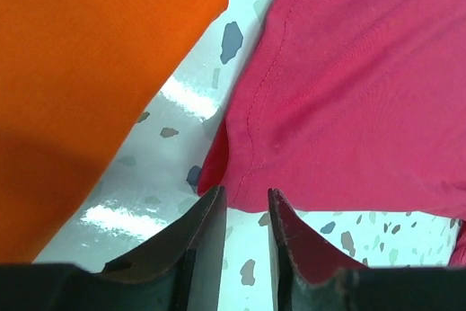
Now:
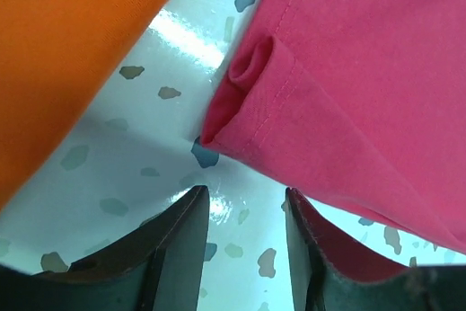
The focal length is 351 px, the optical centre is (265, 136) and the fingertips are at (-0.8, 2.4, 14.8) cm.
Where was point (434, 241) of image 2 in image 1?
[381, 243]
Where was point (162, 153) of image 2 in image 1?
[163, 183]
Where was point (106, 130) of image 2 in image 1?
[117, 167]
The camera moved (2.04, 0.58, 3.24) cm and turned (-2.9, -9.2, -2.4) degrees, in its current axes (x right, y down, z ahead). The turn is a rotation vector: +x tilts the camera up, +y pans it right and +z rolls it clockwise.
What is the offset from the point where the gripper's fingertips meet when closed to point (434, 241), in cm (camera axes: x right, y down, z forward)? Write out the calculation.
In image 1: (381, 243)
Lens distortion: small
With the camera's turn undone = (381, 243) rotated by (2.9, 9.2, 2.4) degrees = (441, 237)
Shift in x = 441 - 434 = 7 px, too small to triangulate
Depth by eye: about 25.0 cm
Right of the camera = (x - centre x) * depth / focal length = (434 - 265) * 25.0 / 351 = 12.0 cm
Down from the camera = (y - centre y) * depth / focal length = (241 - 136) * 25.0 / 351 = 7.5 cm
From the fingertips = (right, down, depth) - fingertips = (12.0, 7.5, 25.0) - (-0.8, 2.4, 14.8) = (12.8, 5.1, 10.2) cm
Would closing now pinch that exact spot? no
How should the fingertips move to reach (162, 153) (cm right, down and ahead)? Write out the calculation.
In image 1: (163, 183)
Lens distortion: small
With the camera's turn undone = (163, 183) rotated by (2.9, 9.2, 2.4) degrees = (221, 161)
Shift in x = 221 - 162 = 59 px
Pixels from centre = 221 - 265 = -44 px
Depth = (focal length * move right - pixels from centre * move ahead) / shift = (351 * 2.04 - (-44) * 3.24) / 59 = (716.04 - (-142.56)) / 59 = 858.6 / 59 = 14.6 cm
Right of the camera = (x - centre x) * depth / focal length = (162 - 265) * 14.6 / 351 = -4.3 cm
Down from the camera = (y - centre y) * depth / focal length = (153 - 136) * 14.6 / 351 = 0.7 cm
From the fingertips = (right, down, depth) - fingertips = (-4.3, 0.7, 14.6) - (-0.8, 2.4, 14.8) = (-3.5, -1.7, -0.2) cm
Would closing now pinch that exact spot? maybe
